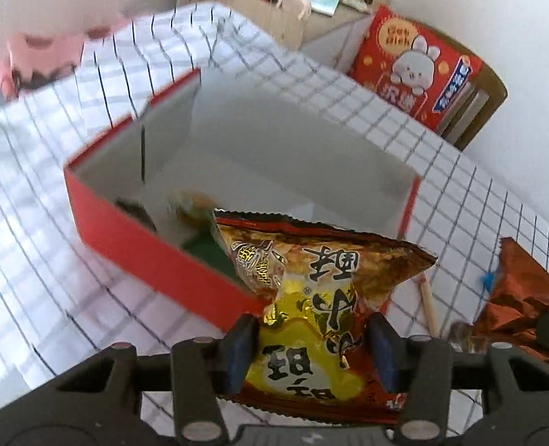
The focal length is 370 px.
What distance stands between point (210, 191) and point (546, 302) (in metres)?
0.35

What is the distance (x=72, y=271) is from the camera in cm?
32.3

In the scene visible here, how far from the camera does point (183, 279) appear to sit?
0.28 m

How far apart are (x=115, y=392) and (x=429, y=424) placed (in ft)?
0.21

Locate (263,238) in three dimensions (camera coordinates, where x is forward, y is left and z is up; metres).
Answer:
(0.150, 0.005, -0.006)

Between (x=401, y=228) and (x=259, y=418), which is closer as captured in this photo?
(x=259, y=418)

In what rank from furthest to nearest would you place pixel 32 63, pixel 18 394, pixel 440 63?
pixel 440 63 > pixel 32 63 > pixel 18 394

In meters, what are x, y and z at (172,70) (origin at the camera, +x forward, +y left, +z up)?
(0.526, 0.160, 0.233)

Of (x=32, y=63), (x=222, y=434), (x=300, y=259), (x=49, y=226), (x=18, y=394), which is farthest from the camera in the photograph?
(x=32, y=63)

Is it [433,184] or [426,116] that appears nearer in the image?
[433,184]

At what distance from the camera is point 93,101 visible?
449mm

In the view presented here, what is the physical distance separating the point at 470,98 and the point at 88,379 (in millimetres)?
1224

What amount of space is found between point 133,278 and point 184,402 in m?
0.29

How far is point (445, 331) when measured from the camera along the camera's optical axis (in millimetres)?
381

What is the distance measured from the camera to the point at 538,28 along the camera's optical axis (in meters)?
0.79

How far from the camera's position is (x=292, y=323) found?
131 mm

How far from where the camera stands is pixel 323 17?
77.2 centimetres

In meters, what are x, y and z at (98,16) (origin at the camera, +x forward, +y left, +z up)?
(0.590, 0.355, 0.403)

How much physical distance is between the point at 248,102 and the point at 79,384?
14.49 inches

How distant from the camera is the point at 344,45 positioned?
0.90 metres

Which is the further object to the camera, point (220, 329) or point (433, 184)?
point (433, 184)

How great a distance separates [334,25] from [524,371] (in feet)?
2.81

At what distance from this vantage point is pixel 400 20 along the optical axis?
945 mm
